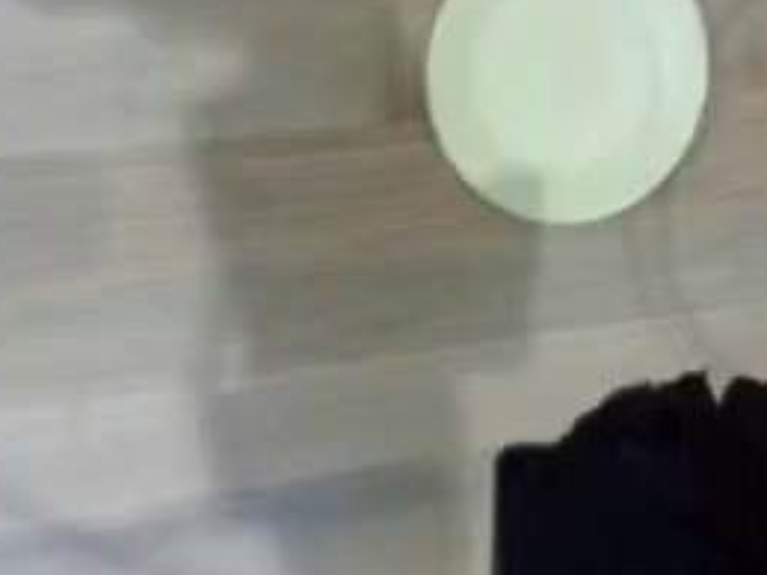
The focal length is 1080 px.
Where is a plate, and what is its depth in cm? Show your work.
Location: (567, 69)
Edges: (424, 71), (709, 71)
Size in the image = 709 − 424 = 285 px
Actual size ≈ 11.6 cm
Depth = focal length × actual size ÷ size in the image = 1080 × 11.6 ÷ 285 = 44.0 cm
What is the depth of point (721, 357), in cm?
47.0
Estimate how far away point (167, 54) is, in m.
0.389
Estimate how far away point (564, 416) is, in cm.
45.7
